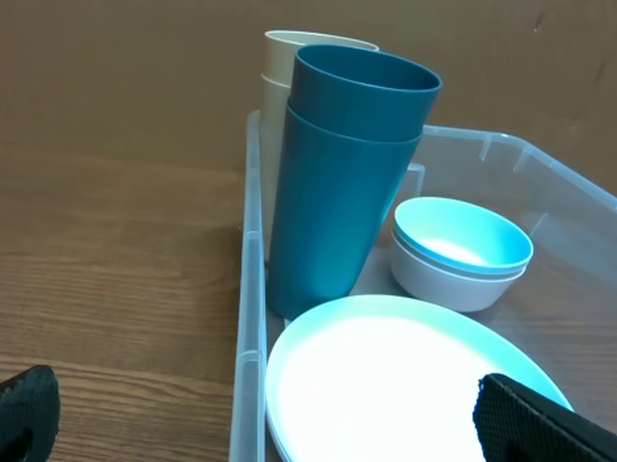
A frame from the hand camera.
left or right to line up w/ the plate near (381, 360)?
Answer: Right.
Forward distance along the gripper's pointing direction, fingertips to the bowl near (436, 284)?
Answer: About 0.234 meters.
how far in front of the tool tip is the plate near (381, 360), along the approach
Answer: About 0.170 meters.
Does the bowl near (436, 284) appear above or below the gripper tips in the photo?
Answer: Above.
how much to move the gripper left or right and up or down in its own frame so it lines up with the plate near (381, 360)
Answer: 0.081 meters right, 0.146 meters down.
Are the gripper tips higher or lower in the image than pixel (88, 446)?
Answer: Higher.
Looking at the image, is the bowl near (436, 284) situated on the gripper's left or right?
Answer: Right.
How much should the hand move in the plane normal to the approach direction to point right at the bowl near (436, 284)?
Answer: 0.139 meters right, 0.121 meters down.
